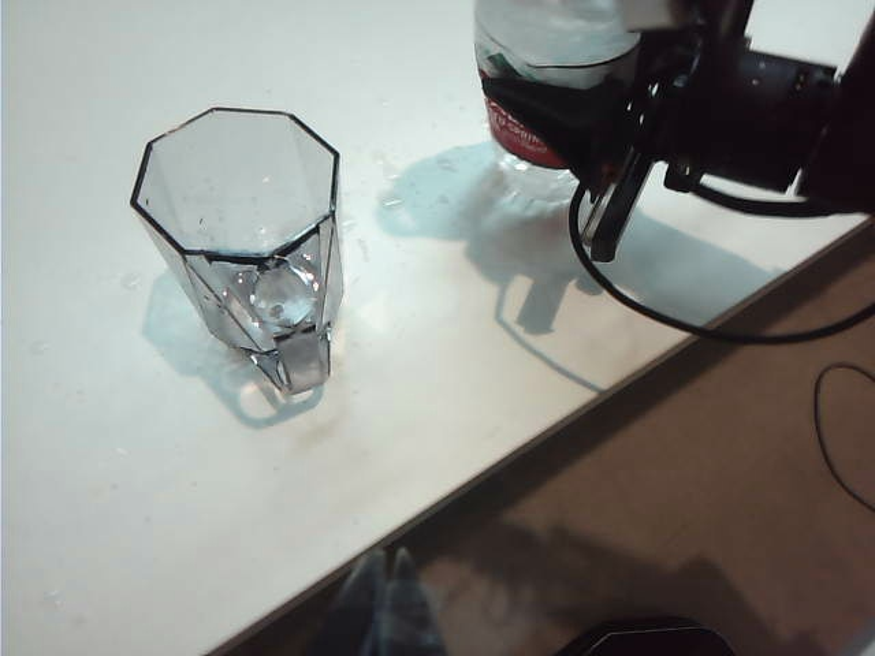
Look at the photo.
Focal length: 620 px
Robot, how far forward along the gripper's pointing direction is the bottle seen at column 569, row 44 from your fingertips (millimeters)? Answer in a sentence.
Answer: To be level with the bottle seen at column 569, row 44, the gripper must still advance 228 millimeters.
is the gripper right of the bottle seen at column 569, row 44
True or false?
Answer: False
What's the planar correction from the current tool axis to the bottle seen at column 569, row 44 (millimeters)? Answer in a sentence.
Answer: The in-plane displacement from the gripper axis to the bottle seen at column 569, row 44 amounts to 58 millimeters to the right and 57 millimeters up.
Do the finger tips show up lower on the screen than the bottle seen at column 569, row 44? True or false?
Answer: True.
